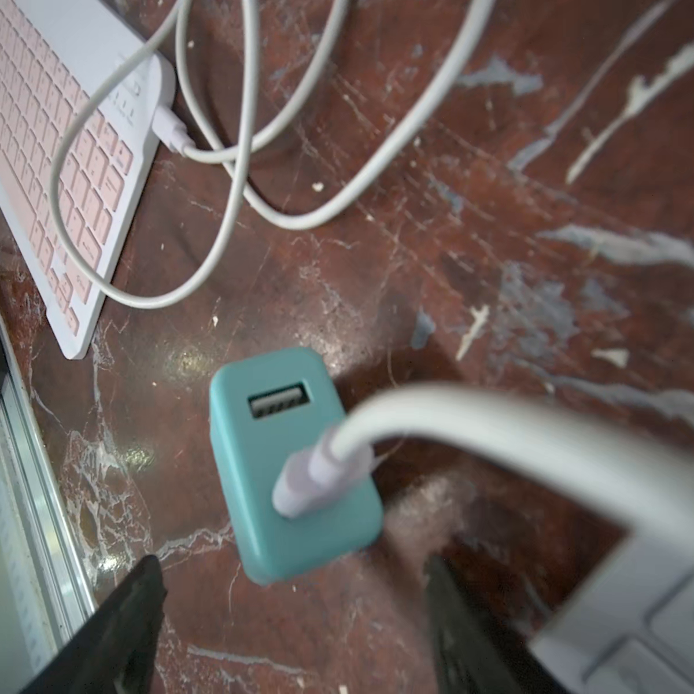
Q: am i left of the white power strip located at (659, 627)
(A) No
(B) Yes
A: B
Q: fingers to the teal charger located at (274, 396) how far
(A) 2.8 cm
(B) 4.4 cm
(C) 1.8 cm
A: B
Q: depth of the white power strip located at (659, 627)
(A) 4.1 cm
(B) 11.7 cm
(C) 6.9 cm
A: C
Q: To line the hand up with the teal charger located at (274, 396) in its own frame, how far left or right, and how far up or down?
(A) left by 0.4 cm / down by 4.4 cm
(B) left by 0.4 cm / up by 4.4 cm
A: B
